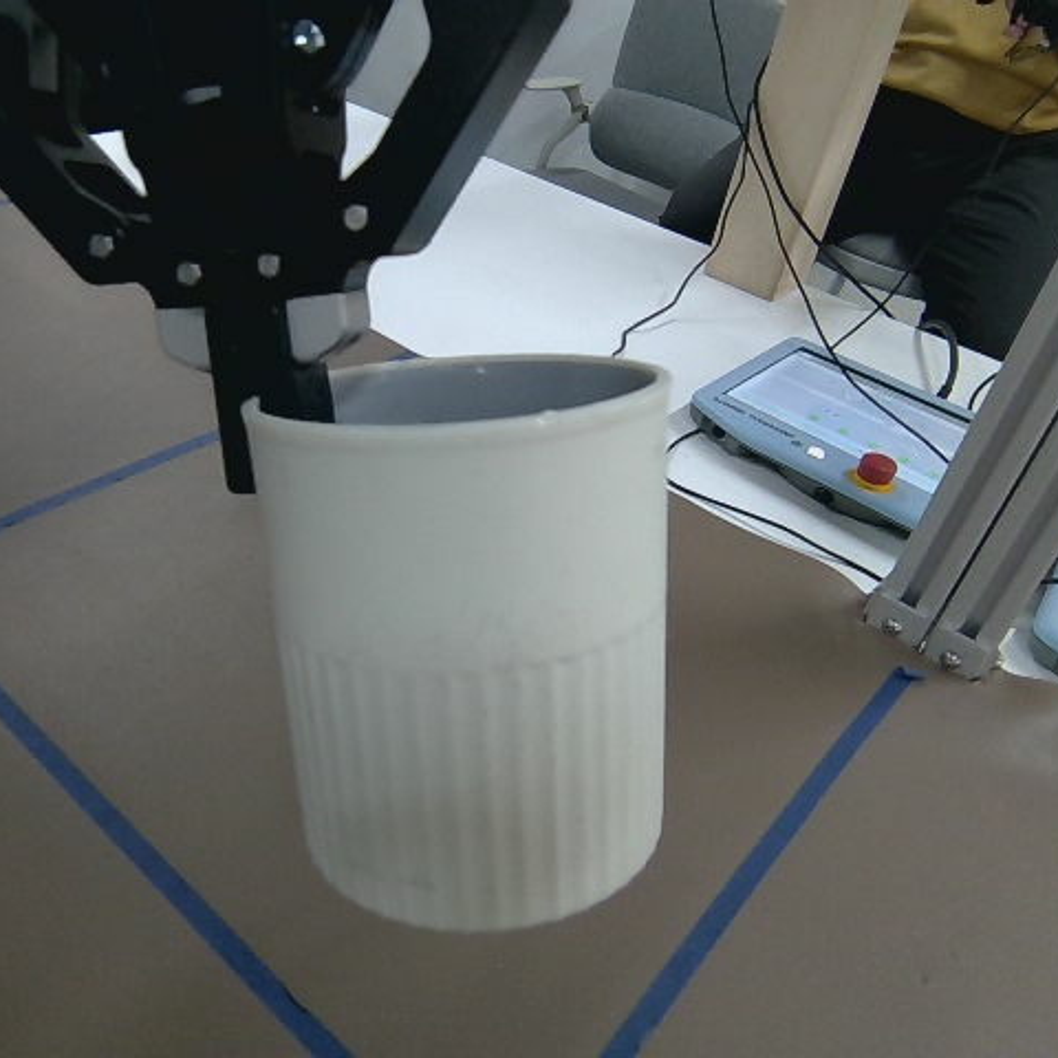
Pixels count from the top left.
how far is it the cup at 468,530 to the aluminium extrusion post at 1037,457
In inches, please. 15.6 inches
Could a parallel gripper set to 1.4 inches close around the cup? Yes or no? no
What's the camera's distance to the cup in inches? 7.7 inches
